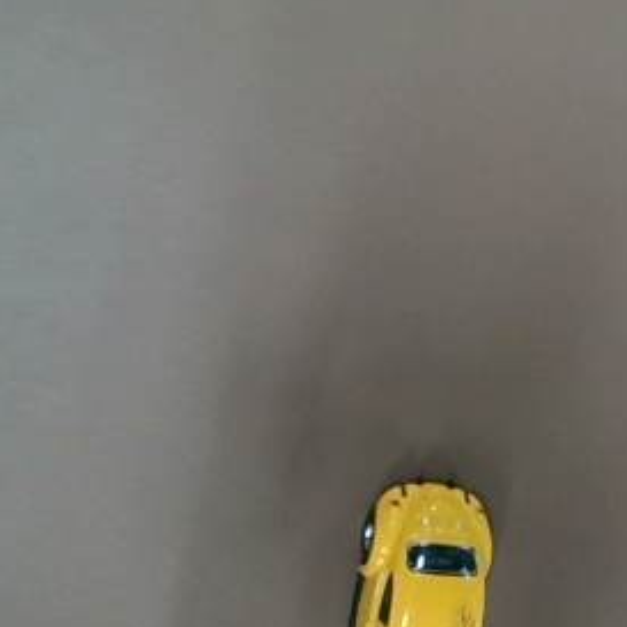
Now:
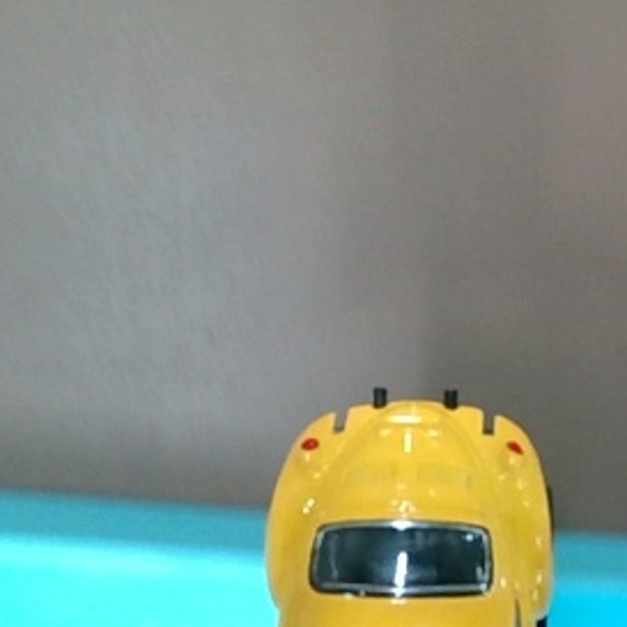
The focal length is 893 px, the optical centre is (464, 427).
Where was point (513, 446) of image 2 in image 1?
moved
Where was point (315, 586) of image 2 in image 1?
moved
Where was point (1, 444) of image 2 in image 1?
out of view
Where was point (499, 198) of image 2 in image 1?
out of view
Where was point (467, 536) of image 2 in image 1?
moved
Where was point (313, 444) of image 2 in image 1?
moved
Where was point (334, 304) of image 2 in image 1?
out of view
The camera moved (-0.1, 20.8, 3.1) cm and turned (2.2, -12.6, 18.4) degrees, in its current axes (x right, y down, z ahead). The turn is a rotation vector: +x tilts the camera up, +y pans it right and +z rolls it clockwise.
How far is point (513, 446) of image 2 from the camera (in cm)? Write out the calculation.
In image 1: it moved, so can't triangulate
Estimated depth ≈ 14.9 cm
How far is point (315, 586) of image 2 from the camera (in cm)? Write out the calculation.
In image 1: it moved, so can't triangulate
Estimated depth ≈ 13.0 cm
